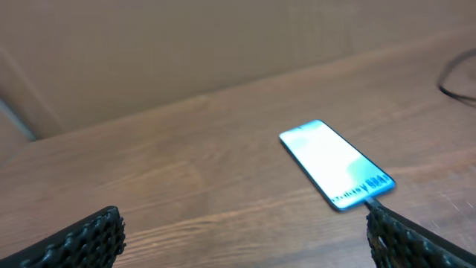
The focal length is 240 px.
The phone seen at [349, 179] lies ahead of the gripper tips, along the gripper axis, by one hundred fifty-three millimetres.
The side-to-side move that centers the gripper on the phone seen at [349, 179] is one hundred twenty-seven millimetres right.
